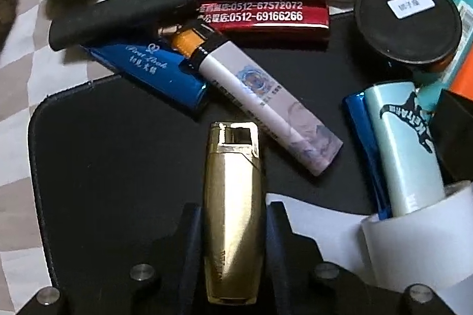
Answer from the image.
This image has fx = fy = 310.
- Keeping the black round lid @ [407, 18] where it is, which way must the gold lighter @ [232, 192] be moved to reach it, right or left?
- Right
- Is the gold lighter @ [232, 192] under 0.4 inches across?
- No
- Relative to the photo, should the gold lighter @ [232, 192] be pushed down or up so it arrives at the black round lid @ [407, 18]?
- Up
